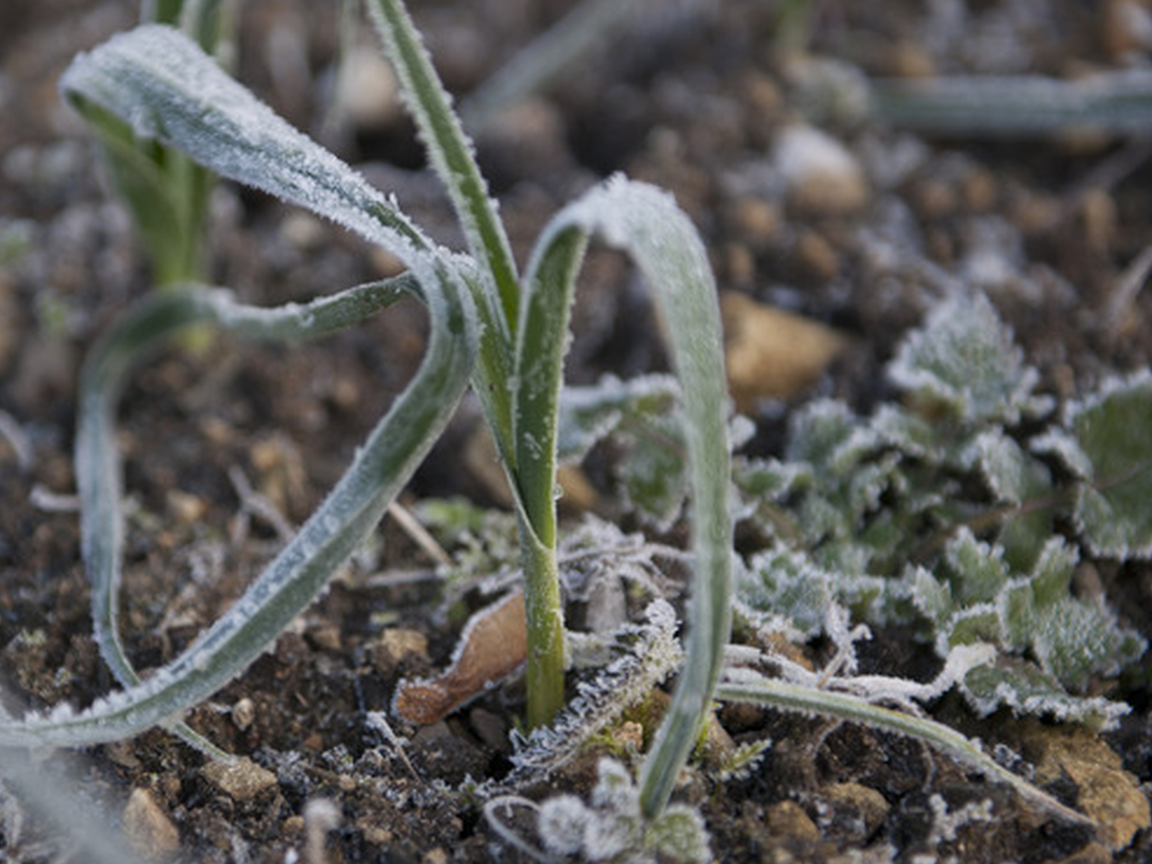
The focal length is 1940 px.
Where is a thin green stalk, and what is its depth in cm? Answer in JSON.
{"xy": [540, 463], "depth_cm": 18.2}
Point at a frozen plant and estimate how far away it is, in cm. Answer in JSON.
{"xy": [984, 507], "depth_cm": 22.1}
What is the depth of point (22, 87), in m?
0.296
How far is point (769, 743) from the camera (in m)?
0.195
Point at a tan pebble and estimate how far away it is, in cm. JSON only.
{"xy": [772, 351], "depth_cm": 24.5}
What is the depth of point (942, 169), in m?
0.275
